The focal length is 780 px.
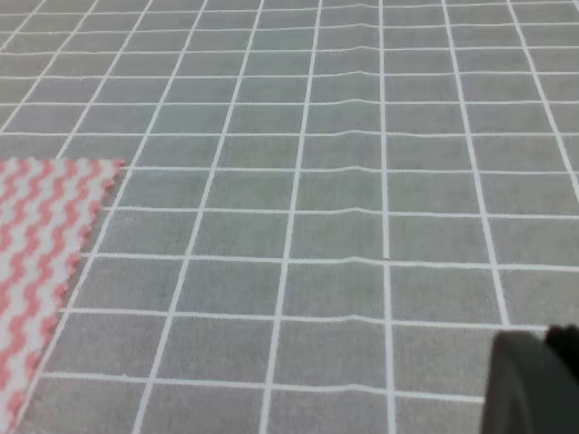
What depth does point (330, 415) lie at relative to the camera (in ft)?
0.95

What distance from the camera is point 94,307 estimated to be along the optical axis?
344 millimetres

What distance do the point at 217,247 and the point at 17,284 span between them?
95 millimetres

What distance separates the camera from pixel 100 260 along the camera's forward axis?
1.219 ft

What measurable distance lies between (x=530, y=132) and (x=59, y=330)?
28.2 cm

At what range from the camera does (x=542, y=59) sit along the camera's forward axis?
0.53 m

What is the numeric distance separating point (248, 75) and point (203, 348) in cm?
25.6

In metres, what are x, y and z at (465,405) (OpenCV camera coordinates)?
(0.065, 0.069, 0.294)

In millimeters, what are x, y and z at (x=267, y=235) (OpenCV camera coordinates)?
(-11, 9, 383)

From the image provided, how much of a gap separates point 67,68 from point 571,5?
37.2cm

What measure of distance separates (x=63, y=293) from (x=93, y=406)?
72mm

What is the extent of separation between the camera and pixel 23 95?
51.6 cm

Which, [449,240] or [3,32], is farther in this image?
[3,32]

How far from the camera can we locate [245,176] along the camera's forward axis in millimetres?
428

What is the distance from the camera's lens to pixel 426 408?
293 millimetres

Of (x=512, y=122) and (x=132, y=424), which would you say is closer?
(x=132, y=424)

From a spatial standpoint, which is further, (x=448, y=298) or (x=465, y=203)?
(x=465, y=203)

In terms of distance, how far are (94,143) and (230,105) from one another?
0.09 meters

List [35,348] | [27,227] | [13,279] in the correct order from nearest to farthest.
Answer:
[35,348], [13,279], [27,227]

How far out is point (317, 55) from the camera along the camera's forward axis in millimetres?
549

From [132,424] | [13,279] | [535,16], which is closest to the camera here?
[132,424]

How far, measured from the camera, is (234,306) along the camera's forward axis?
1.120 ft

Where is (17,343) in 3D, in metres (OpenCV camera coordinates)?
(-0.116, 0.054, 0.326)
